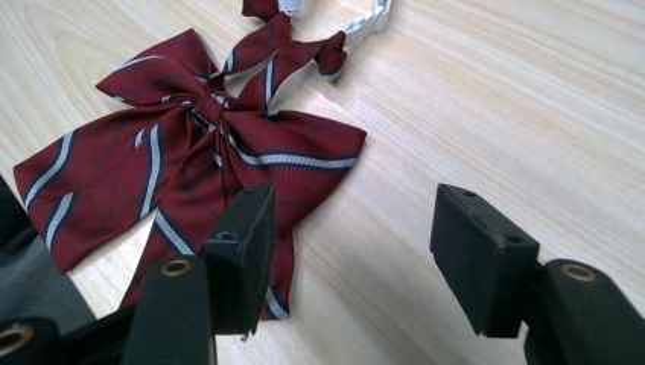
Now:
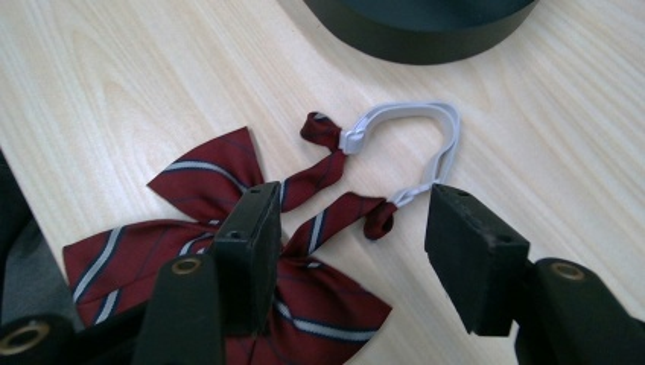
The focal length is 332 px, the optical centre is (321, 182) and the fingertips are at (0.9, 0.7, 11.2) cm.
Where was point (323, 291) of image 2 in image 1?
[288, 131]
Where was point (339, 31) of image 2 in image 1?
out of view
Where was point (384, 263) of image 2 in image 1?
[349, 103]
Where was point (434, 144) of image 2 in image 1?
out of view
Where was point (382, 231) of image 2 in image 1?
[337, 65]
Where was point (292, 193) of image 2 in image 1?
[242, 58]
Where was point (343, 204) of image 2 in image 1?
[290, 52]
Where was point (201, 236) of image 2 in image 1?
[156, 118]
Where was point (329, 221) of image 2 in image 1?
[279, 68]
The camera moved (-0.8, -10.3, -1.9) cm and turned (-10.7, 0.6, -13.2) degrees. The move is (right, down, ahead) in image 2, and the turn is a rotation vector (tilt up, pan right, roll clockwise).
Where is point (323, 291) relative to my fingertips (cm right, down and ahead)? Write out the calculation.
Same point in image 1: (288, 131)
Lens distortion: small
Without the rotation = (288, 131) rotated by (10.7, -0.6, 13.2) degrees = (303, 58)
Disparity in y = 58 - 291 = -233 px
Pixels from centre = 58 - 182 = -124 px
Depth = (focal length * move down - pixels from centre * move ahead) / disparity = (332 * (-10.3) - (-124) * (-1.9)) / (-233) = (-3419.6 - 235.6) / (-233) = -3655.2 / (-233) = 15.7 cm
Right of the camera = (x - centre x) * depth / focal length = (323 - 321) * 15.7 / 332 = 0.1 cm
Down from the camera = (y - centre y) * depth / focal length = (291 - 182) * 15.7 / 332 = 5.2 cm
Offset = (right, down, depth) - fingertips = (0.1, 5.2, 15.7) - (0.9, 0.7, 11.2) = (-0.8, 4.5, 4.5) cm
Between the fingers? no
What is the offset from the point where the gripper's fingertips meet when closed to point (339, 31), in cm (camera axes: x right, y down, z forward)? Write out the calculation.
Same point in image 1: out of view, so can't triangulate
Estimated depth: about 18.8 cm
Right of the camera = (x - centre x) * depth / focal length = (339 - 321) * 18.8 / 332 = 1.0 cm
Down from the camera = (y - centre y) * depth / focal length = (31 - 182) * 18.8 / 332 = -8.6 cm
Offset = (right, down, depth) - fingertips = (1.0, -8.6, 18.8) - (0.9, 0.7, 11.2) = (0.1, -9.3, 7.6) cm
Between the fingers? no
